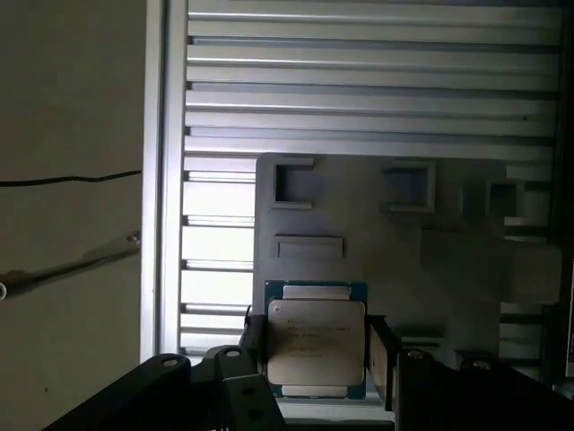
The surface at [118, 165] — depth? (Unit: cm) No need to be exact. 114
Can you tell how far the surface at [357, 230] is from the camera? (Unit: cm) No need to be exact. 31
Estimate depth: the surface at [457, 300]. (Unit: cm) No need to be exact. 31
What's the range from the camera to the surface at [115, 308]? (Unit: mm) 1152
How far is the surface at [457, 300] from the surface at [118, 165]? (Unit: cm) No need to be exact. 111
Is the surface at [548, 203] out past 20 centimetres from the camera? yep
